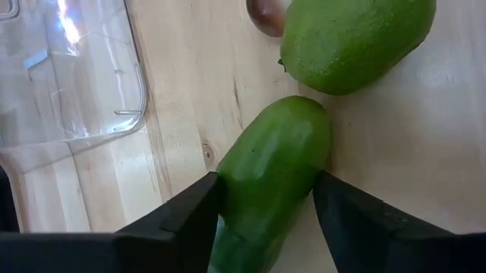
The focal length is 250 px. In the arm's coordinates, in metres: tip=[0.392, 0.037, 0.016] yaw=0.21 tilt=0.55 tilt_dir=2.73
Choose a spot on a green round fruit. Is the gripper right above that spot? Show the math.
Green round fruit: at (353, 38)
Spot straight below the gripper: (267, 181)
Offset right in the image ≈ 0.036 m
Offset up in the image ≈ 0.052 m
Image right, in the arm's axes = (cos(yaw), sin(yaw)) = (cos(0.21), sin(0.21)) = (0.978, 0.208)
Image up, in the arm's axes = (-sin(yaw), cos(yaw)) = (-0.208, 0.978)
Move = offset right × image right + offset up × image up = 0.036 × (0.978, 0.208) + 0.052 × (-0.208, 0.978) = (0.024, 0.058) m
Goal = tip + move = (0.392, 0.037) + (0.024, 0.058) = (0.416, 0.095) m
Distance to move = √(0.024² + 0.058²) = 0.063 m
Lined up (within 0.02 m)? 0.063 ≥ 0.02, so no
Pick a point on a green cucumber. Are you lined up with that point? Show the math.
Green cucumber: at (274, 167)
Spot straight below the gripper: (267, 181)
Offset right in the image ≈ 0.007 m
Offset up in the image ≈ 0.009 m
Image right, in the arm's axes = (cos(yaw), sin(yaw)) = (cos(0.21), sin(0.21)) = (0.978, 0.208)
Image up, in the arm's axes = (-sin(yaw), cos(yaw)) = (-0.208, 0.978)
Move = offset right × image right + offset up × image up = 0.007 × (0.978, 0.208) + 0.009 × (-0.208, 0.978) = (0.005, 0.010) m
Goal = tip + move = (0.392, 0.037) + (0.005, 0.010) = (0.397, 0.047) m
Distance to move = √(0.005² + 0.010²) = 0.011 m
Lined up (within 0.02 m)? 0.011 < 0.02, so yes
